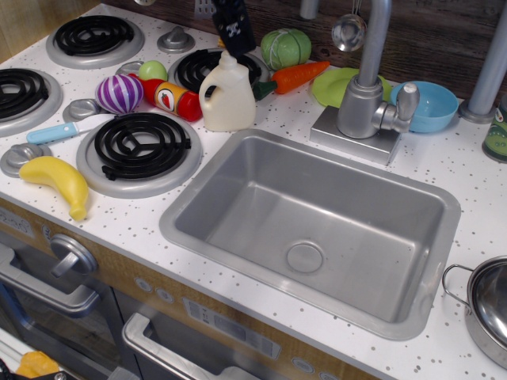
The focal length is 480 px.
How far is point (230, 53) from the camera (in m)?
0.444
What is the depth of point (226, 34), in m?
0.422
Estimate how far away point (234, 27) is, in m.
0.409
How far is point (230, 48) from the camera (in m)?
0.437
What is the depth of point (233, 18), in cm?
40.7
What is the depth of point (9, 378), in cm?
26.4
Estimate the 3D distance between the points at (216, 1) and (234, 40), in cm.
4.8
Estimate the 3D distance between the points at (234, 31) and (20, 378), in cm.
30.2
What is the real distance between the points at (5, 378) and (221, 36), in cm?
30.6
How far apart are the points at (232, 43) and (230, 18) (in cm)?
3.8
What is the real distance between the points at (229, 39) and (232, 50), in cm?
1.0
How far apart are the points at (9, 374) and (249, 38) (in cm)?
31.8
